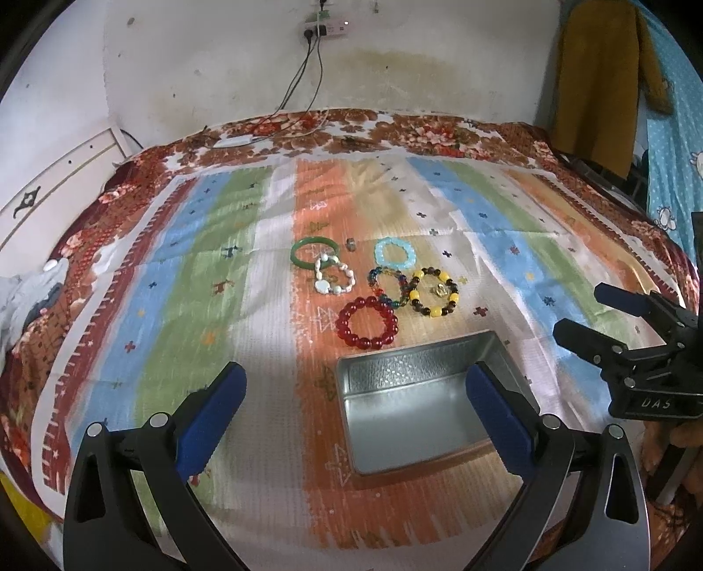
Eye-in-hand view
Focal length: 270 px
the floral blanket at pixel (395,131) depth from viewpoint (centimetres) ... 85.9
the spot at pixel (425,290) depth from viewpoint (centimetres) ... 35.0
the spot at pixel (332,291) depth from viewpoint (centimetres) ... 33.8
